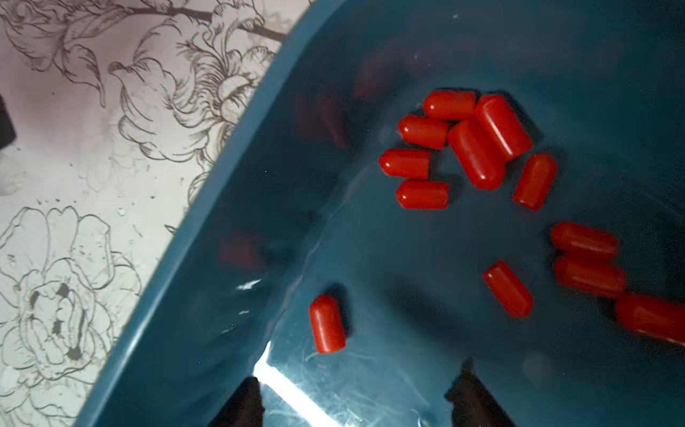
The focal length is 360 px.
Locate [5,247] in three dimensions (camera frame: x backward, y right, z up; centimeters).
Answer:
(-19.7, -17.6, -1.6)

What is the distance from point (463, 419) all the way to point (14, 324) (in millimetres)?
222

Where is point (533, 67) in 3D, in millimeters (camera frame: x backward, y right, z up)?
(-108, 60, 43)

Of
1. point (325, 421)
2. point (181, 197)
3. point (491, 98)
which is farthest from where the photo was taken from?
point (181, 197)

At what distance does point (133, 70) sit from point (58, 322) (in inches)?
4.78

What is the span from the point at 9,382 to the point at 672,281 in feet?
0.959

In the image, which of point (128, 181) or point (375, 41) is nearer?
point (375, 41)

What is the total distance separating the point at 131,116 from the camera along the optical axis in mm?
176

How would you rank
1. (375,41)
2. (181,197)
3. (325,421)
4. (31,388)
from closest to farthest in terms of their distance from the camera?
(375,41) < (325,421) < (181,197) < (31,388)

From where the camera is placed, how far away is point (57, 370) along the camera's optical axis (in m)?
0.186

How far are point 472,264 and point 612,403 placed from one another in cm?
5.9

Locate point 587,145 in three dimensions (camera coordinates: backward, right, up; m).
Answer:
(-0.117, 0.084, 0.022)

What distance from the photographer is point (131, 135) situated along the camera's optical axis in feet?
0.578

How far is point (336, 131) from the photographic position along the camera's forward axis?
118 millimetres

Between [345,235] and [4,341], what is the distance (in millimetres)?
190

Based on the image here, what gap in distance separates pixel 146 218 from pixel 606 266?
187 millimetres

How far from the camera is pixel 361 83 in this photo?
11.1 centimetres

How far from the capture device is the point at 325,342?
0.445 ft

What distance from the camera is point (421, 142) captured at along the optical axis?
0.130 metres

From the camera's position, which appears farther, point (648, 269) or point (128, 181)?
point (128, 181)

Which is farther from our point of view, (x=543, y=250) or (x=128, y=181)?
(x=128, y=181)

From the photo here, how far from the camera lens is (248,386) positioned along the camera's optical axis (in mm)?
92

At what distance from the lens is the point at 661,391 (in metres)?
0.113
